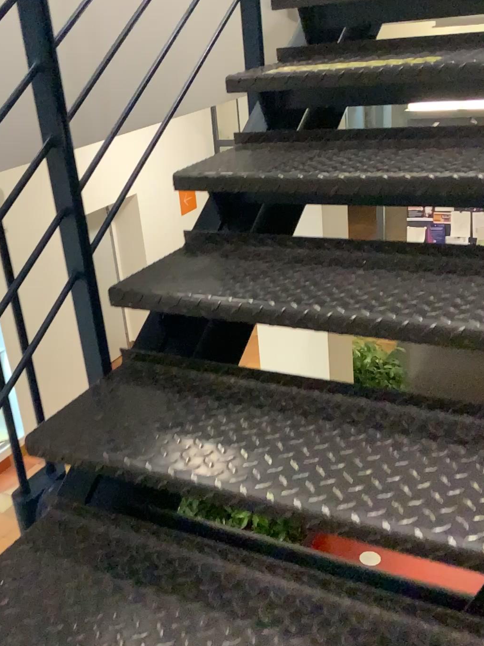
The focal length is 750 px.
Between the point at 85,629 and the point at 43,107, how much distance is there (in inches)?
36.4

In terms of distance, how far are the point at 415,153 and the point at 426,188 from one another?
0.16 meters

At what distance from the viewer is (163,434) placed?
130cm

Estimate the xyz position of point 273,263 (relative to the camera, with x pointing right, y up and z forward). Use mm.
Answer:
(65, 122, 1547)

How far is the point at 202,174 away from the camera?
163 centimetres

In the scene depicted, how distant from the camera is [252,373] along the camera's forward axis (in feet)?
4.86

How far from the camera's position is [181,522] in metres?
1.40

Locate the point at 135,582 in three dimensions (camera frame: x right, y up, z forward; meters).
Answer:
(-0.17, -0.42, 1.23)

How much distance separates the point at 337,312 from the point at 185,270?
389 millimetres

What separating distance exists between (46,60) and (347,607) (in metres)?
1.07

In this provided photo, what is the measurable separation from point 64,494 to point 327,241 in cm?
75

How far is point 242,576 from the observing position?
1193 mm

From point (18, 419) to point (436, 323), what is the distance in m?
0.83

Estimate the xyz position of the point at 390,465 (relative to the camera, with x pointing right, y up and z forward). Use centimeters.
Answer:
(23, -22, 117)

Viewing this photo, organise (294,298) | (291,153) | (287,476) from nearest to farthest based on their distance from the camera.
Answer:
1. (287,476)
2. (294,298)
3. (291,153)

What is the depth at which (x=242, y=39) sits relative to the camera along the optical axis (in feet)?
6.93

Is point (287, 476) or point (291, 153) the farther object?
point (291, 153)

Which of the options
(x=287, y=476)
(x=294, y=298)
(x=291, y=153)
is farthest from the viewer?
(x=291, y=153)

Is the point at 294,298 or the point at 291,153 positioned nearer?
the point at 294,298

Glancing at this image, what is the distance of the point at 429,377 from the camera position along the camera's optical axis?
132cm

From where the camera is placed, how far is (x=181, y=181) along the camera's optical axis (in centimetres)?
165

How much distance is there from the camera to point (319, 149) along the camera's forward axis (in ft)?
5.52
